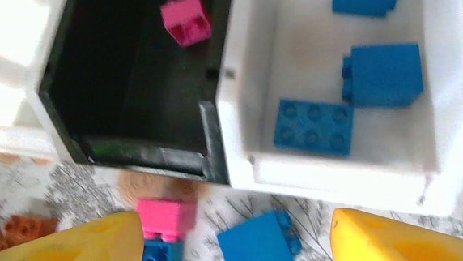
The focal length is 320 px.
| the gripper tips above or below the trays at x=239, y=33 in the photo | below |
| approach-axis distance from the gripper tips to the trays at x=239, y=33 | 10 centimeters |
